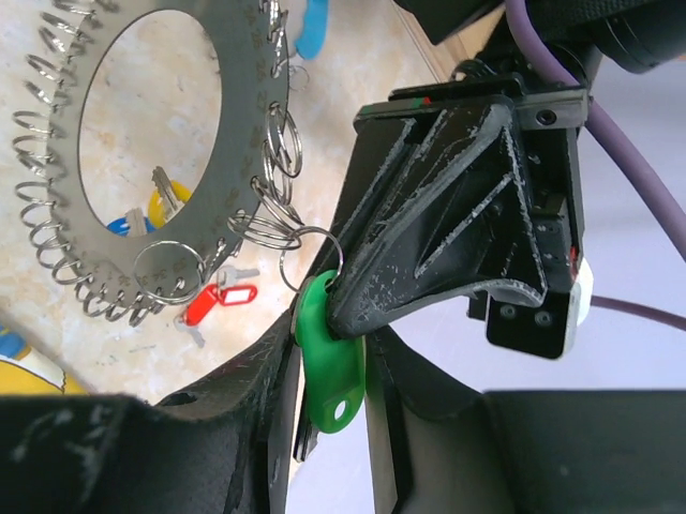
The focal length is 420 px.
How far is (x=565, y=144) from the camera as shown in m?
0.138

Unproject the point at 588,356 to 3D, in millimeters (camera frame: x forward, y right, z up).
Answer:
(539, 319, -124)

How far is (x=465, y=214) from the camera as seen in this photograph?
138 millimetres

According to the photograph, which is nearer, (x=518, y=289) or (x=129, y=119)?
(x=518, y=289)

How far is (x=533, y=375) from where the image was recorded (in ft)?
1.846

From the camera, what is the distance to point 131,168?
0.325 m

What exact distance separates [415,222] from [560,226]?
0.228 ft

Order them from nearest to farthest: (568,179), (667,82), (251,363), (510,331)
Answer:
(251,363), (568,179), (510,331), (667,82)

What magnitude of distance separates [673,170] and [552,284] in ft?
1.809

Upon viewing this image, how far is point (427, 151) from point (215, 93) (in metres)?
0.280

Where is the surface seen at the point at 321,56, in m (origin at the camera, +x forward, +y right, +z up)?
(0.418, -0.022, 0.204)

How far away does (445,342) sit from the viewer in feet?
2.100

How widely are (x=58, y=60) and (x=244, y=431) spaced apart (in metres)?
0.308

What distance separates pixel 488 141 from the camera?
124 millimetres

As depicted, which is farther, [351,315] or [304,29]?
[304,29]

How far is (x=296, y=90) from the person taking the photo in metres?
0.411

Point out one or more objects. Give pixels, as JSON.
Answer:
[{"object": "keyring", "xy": [241, 96]}]

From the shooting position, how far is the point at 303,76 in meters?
0.410
